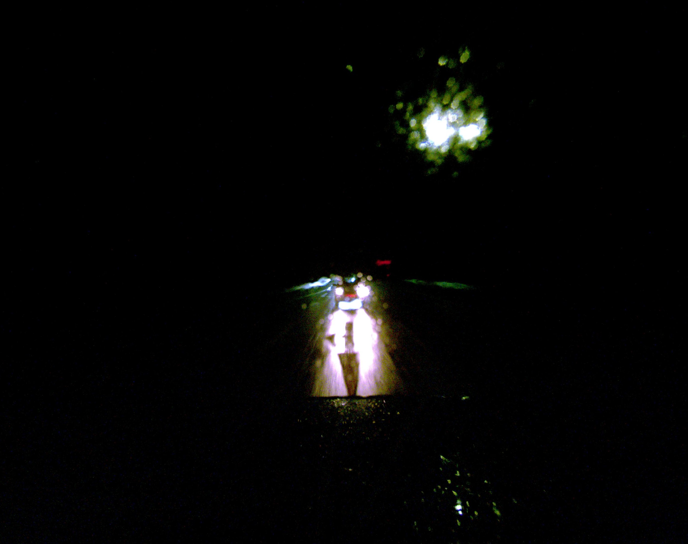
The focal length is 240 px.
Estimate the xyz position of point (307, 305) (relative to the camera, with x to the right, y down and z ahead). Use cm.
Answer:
(-205, 164, 1315)

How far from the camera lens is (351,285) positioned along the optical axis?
12.2 m

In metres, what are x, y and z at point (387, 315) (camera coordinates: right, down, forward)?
(1.62, 1.57, 9.33)

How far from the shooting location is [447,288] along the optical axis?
51.2 ft

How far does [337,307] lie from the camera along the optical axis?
11956mm

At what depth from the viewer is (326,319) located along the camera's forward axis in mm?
8976

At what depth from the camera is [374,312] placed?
10.3 metres

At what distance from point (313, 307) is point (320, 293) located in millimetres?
7754

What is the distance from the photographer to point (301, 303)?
561 inches

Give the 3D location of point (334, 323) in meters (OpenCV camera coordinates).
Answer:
(-0.36, 1.65, 8.10)

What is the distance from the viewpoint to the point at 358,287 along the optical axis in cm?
1320

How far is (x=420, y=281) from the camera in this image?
2167cm

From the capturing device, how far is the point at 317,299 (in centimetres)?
1599

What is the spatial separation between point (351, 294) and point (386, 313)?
3246 mm
